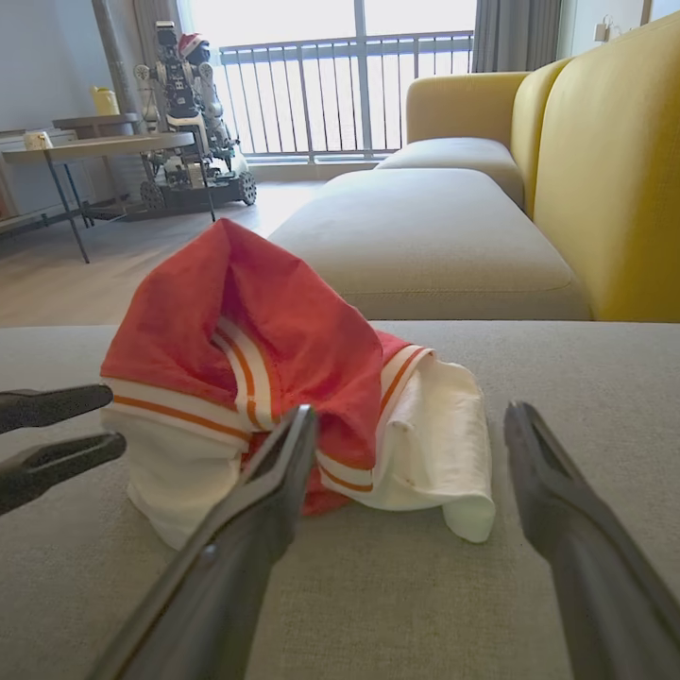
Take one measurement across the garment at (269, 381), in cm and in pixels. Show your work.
Real span ≈ 19.1 cm
Opposite edges: (110, 385), (471, 377)
Span in the image = √((471 - 110)² + (385 - 377)²) = 361 px
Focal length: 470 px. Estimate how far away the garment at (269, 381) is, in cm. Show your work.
Distance from the camera = focal length · real span / span in the image = 470 · 19.1 / 361 = 24.9 cm
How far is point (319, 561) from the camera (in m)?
0.215
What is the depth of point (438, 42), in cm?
332.9
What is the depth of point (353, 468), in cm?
19.7
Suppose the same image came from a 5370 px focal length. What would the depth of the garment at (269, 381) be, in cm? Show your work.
Distance from the camera = focal length · real span / span in the image = 5370 · 19.1 / 361 = 284.1 cm
